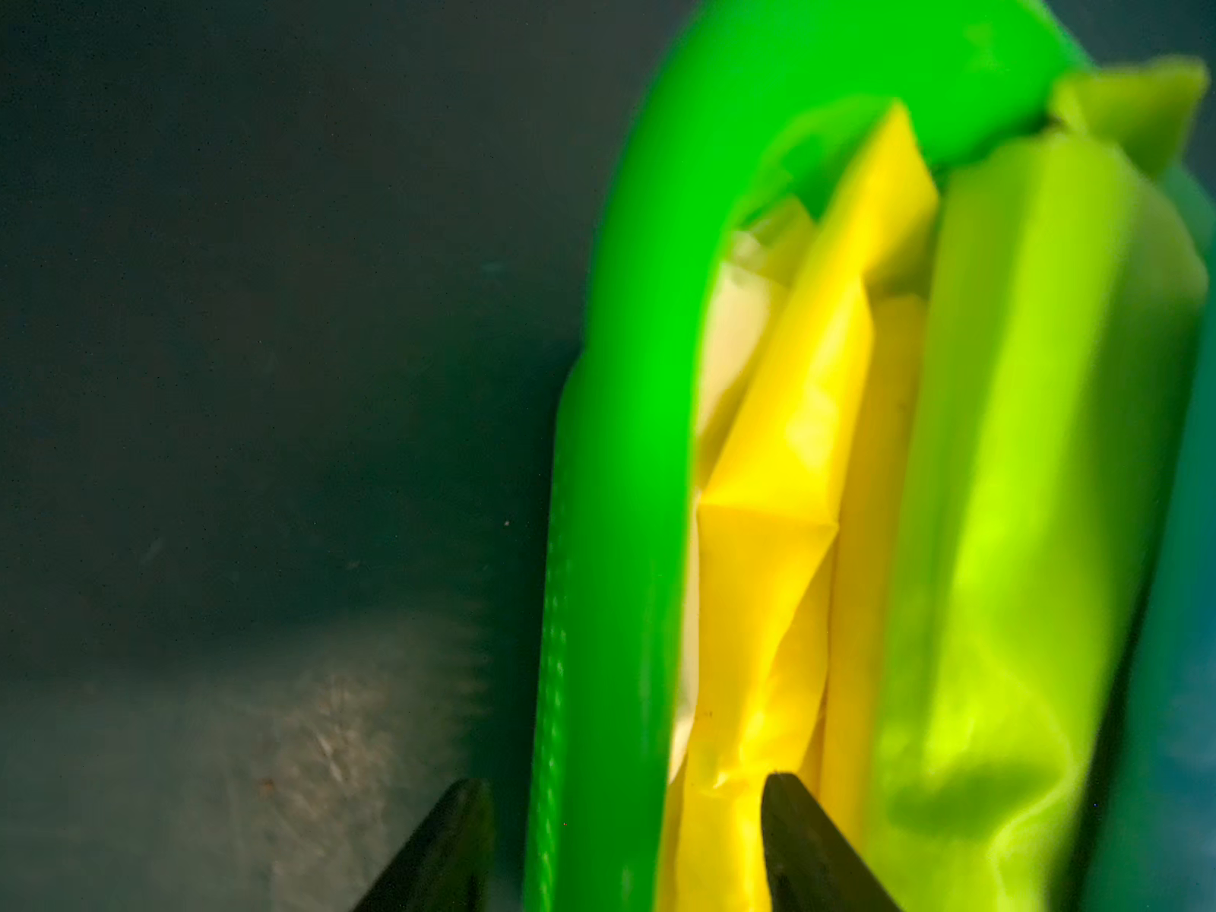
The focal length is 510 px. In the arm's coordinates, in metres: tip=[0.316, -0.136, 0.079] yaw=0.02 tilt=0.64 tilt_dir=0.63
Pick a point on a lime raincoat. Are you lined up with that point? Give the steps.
Lime raincoat: at (1016, 473)
Going straight down, the gripper lands at: (518, 635)
Offset right in the picture ≈ 0.059 m
Offset up in the picture ≈ 0.051 m
Picture right, in the arm's axes = (cos(yaw), sin(yaw)) = (cos(0.02), sin(0.02)) = (1.000, 0.020)
Picture up, in the arm's axes = (-sin(yaw), cos(yaw)) = (-0.020, 1.000)
Move = offset right * picture right + offset up * picture up = 0.059 * (1.000, 0.020) + 0.051 * (-0.020, 1.000) = (0.058, 0.052) m
Goal = tip + move = (0.316, -0.136) + (0.058, 0.052) = (0.374, -0.084) m
Length of the move = sqrt(0.058^2 + 0.052^2) = 0.078 m
Lined up (within 0.02 m)? 0.078 >= 0.02, so no
